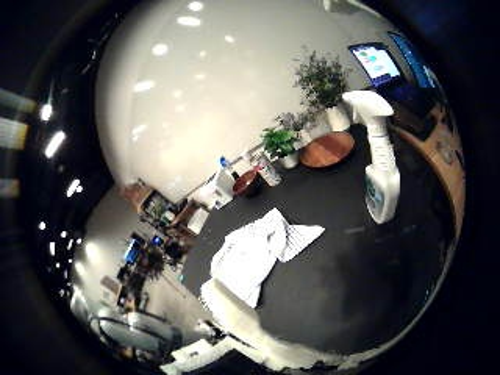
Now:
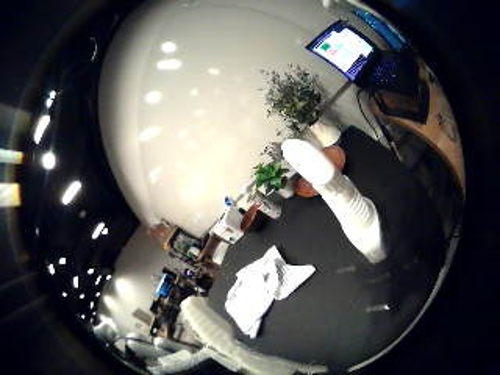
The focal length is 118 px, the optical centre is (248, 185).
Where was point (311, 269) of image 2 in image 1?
[321, 229]
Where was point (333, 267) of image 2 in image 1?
[341, 228]
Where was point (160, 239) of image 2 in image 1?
[133, 201]
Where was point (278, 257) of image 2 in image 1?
[280, 218]
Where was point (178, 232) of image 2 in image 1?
[154, 194]
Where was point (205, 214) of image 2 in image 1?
[185, 179]
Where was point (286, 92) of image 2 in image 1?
[320, 71]
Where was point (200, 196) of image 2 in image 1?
[188, 155]
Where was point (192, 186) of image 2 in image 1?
[182, 143]
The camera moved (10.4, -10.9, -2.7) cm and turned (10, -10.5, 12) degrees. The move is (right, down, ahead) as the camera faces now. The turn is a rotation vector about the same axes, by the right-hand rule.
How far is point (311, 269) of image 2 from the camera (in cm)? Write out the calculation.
In image 1: (321, 229)
Lens distortion: too large to triangulate
Depth ≈ 24.8 cm
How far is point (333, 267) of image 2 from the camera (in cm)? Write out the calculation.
In image 1: (341, 228)
Lens distortion: too large to triangulate
Depth ≈ 20.8 cm
